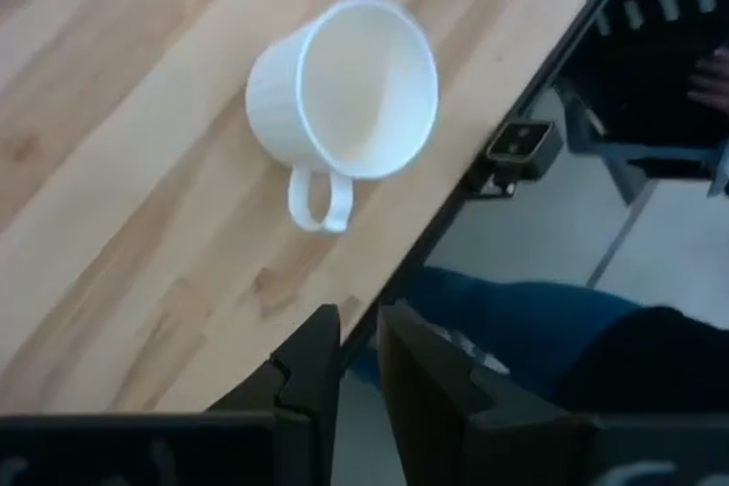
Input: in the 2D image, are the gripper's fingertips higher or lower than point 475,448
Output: Higher
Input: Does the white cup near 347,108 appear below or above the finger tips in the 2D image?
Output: Above
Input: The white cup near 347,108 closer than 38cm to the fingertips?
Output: Yes
